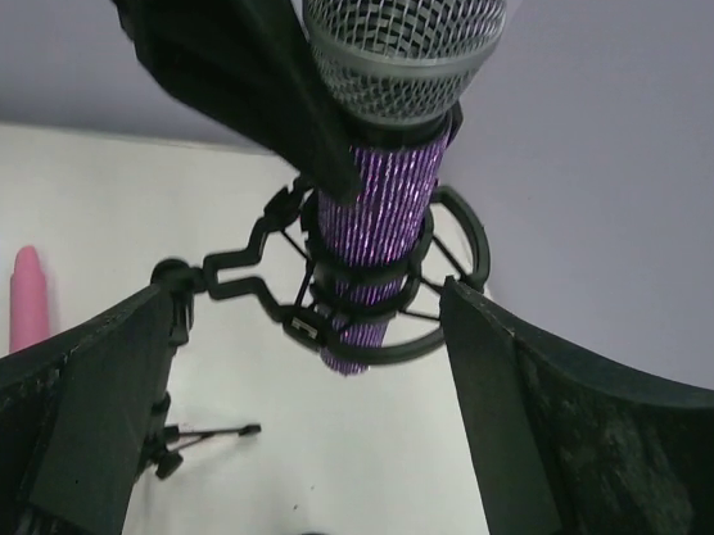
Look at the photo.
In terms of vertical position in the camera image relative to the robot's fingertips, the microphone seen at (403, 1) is further up.
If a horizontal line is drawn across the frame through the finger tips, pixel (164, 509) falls below it.
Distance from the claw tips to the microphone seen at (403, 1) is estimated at 8 centimeters.
